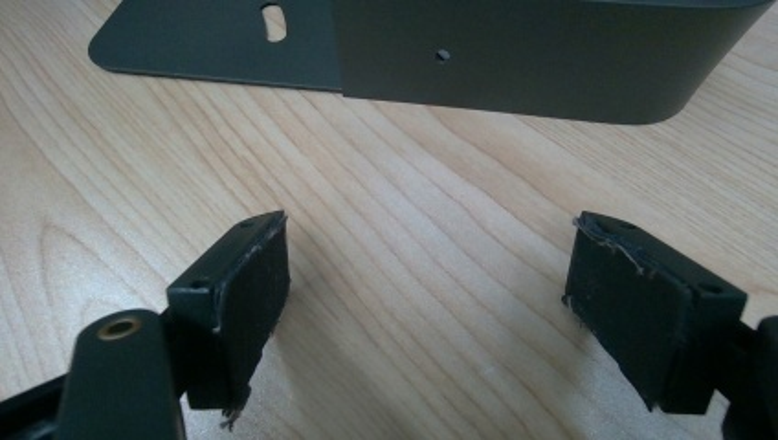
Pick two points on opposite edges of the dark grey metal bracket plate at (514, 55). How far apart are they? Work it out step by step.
Actual span ≈ 20.7 cm
Edge pixels: (94, 62), (718, 62)
Apparent span = 718 − 94 = 624 px
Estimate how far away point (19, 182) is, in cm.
12.3
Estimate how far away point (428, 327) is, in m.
0.100
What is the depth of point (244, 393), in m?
0.069
